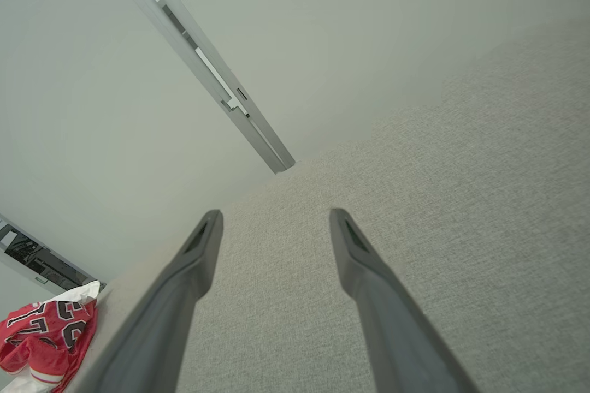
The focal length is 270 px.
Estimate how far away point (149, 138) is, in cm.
79.1
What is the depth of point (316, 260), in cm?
27.4
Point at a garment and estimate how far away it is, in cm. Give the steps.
Position in the image: (48, 333)
Edge pixels: (6, 318), (85, 351)
Apparent size = √((85 − 6)² + (351 − 318)²) = 86 px
Actual size ≈ 13.4 cm
Depth = focal length × actual size / apparent size = 270 × 13.4 / 86 = 42.1 cm
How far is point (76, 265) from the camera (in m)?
1.135
